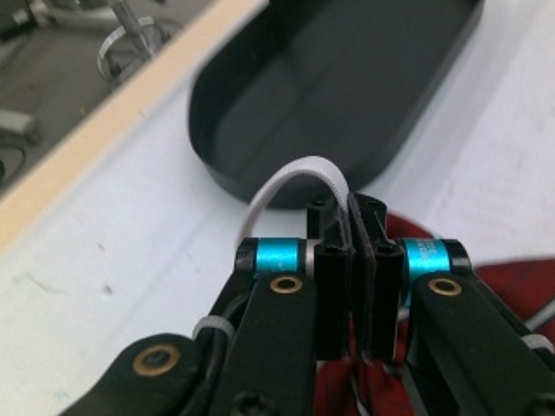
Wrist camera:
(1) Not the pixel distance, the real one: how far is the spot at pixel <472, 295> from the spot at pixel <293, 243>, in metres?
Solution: That's roughly 0.041 m.
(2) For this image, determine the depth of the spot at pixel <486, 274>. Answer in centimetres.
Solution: Roughly 18.3 cm from the viewpoint.
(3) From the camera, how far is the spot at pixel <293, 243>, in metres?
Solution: Its depth is about 0.090 m.
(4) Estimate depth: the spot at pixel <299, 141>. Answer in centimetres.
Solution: I'd say 26.9 cm.
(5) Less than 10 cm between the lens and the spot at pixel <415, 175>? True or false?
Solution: False
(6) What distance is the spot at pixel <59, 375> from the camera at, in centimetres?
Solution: The depth is 22.3 cm.
